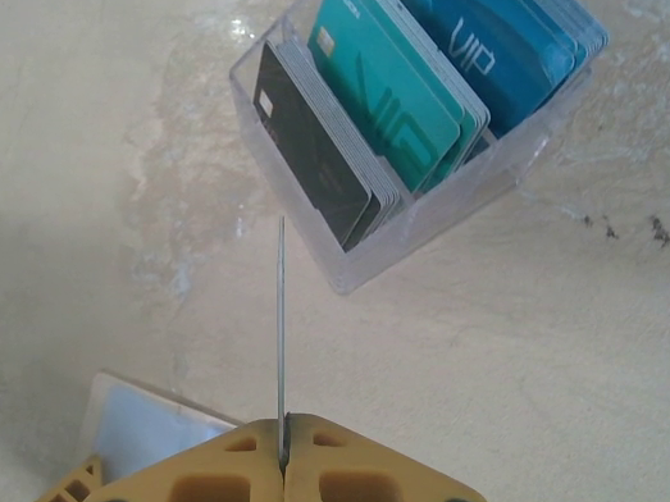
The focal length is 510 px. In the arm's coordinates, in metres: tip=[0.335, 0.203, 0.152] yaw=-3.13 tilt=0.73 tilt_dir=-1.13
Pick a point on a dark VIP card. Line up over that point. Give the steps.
Dark VIP card: pixel (326, 173)
Spot straight below the gripper: (399, 392)
Gap right in the image ≈ -0.019 m
Gap up in the image ≈ 0.087 m
Image right, in the arm's axes = (cos(yaw), sin(yaw)) = (cos(-3.13), sin(-3.13)) = (-1.000, -0.012)
Image up, in the arm's axes = (-sin(yaw), cos(yaw)) = (0.012, -1.000)
Move = gap right × image right + gap up × image up = -0.019 × (-1.000, -0.012) + 0.087 × (0.012, -1.000) = (0.020, -0.087) m
New position = tip + move = (0.335, 0.203) + (0.020, -0.087) = (0.355, 0.116) m
Length of the move = √(0.020² + (-0.087)²) = 0.089 m
Lined up to begin with (within 0.02 m)? 0.089 ≥ 0.02, so no
